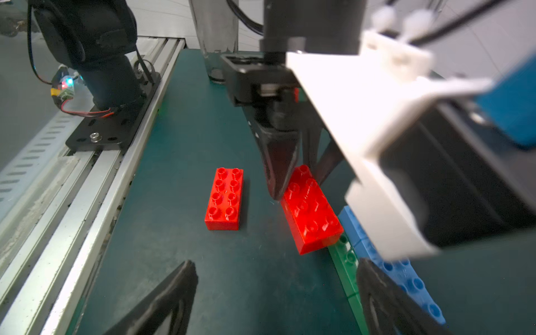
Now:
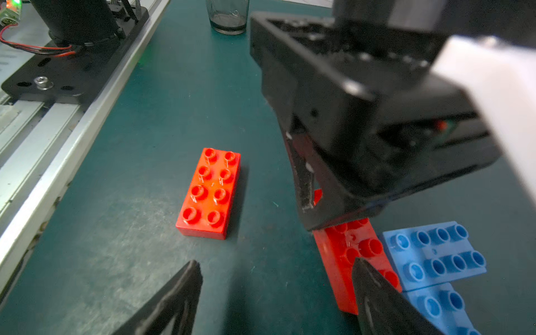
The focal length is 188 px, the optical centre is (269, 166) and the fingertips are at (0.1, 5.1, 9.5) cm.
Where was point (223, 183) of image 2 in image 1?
[233, 189]
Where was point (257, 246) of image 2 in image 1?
[261, 231]
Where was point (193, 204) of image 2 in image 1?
[215, 205]
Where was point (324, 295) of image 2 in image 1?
[311, 259]
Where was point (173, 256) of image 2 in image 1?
[203, 244]
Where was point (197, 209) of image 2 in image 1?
[218, 207]
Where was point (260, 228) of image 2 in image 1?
[262, 220]
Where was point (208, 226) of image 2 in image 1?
[226, 218]
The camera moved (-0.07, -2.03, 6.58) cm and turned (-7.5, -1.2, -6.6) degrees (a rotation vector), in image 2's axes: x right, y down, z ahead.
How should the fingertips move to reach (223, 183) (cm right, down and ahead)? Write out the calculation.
In image 1: (233, 189)
Lens distortion: small
Without the rotation = (233, 189) rotated by (7.5, 1.2, 6.6) degrees = (236, 160)
Disparity in y = 160 − 183 = -23 px
Pixels from centre = 160 − 166 = -6 px
Depth = (focal length × move down − pixels from centre × move ahead) / disparity = (188 × (-2.03) − (-6) × 6.58) / (-23) = (-381.64 − (-39.48)) / (-23) = -342.16 / (-23) = 14.9 cm
Right of the camera = (x − centre x) × depth / focal length = (223 − 269) × 14.9 / 188 = -3.6 cm
Down from the camera = (y − centre y) × depth / focal length = (183 − 166) × 14.9 / 188 = 1.3 cm
Offset = (right, down, depth) − fingertips = (-3.6, 1.3, 14.9) − (0.1, 5.1, 9.5) = (-3.7, -3.8, 5.4) cm
Between the fingers? no
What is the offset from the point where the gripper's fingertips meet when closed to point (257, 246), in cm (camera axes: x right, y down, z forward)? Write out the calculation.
In image 1: (261, 231)
Lens distortion: small
Without the rotation = (261, 231) rotated by (7.5, 1.2, 6.6) degrees = (259, 203)
Disparity in y = 203 − 246 = -43 px
Pixels from centre = 203 − 166 = 37 px
Depth = (focal length × move down − pixels from centre × move ahead) / disparity = (188 × (-2.03) − 37 × 6.58) / (-43) = (-381.64 − 243.46) / (-43) = -625.1 / (-43) = 14.5 cm
Right of the camera ≈ -0.9 cm
Down from the camera ≈ 5.7 cm
Offset = (right, down, depth) − fingertips = (-0.9, 5.7, 14.5) − (0.1, 5.1, 9.5) = (-1.0, 0.6, 5.0) cm
Between the fingers? no
